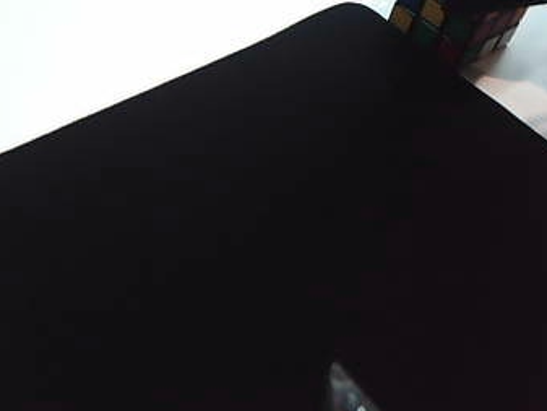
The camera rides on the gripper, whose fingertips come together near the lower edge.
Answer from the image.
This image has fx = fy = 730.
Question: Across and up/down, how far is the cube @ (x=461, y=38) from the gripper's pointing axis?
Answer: Right: 18.5 centimeters; down: 10.3 centimeters

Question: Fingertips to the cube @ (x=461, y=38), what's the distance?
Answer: About 40.7 centimeters

